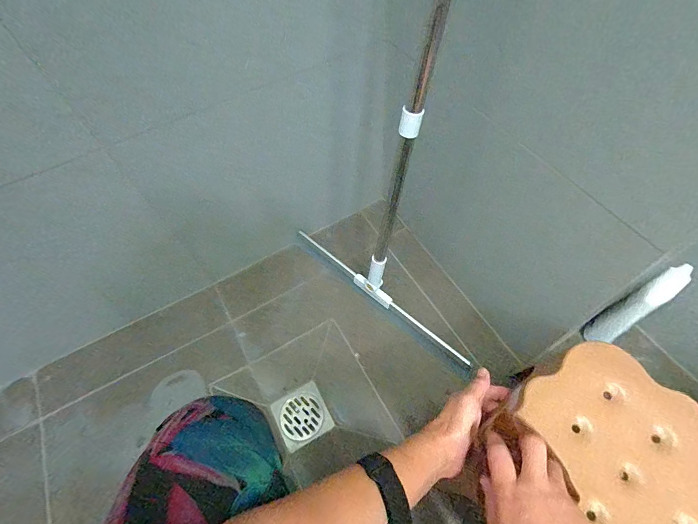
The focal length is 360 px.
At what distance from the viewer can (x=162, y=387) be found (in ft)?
2.35

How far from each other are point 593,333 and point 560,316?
0.208ft

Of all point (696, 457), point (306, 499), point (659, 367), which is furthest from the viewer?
point (659, 367)

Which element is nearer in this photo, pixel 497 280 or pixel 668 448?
pixel 668 448

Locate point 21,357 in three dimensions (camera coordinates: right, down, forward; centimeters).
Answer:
(-61.8, 18.0, 67.2)

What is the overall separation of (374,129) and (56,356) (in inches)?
32.12

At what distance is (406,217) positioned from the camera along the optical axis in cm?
79.6

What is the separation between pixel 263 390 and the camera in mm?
724

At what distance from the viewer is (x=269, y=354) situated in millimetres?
755

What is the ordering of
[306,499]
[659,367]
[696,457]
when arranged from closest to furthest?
1. [306,499]
2. [696,457]
3. [659,367]

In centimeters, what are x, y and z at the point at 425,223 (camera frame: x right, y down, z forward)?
(17.1, -8.6, 79.4)

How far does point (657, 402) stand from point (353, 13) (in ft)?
2.19

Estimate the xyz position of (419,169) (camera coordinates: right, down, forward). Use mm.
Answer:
(151, -198, 763)

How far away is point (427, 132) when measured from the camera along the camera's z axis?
726mm

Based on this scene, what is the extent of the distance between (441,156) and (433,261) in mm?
228

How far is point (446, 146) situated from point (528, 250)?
26.8cm

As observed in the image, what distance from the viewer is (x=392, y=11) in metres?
0.57

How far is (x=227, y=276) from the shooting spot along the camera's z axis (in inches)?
32.83

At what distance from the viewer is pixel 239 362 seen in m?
0.74

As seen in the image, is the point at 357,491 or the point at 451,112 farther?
the point at 451,112

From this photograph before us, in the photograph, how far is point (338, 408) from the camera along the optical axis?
700 millimetres

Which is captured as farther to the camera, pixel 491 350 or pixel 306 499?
pixel 491 350

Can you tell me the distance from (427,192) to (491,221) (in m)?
0.15
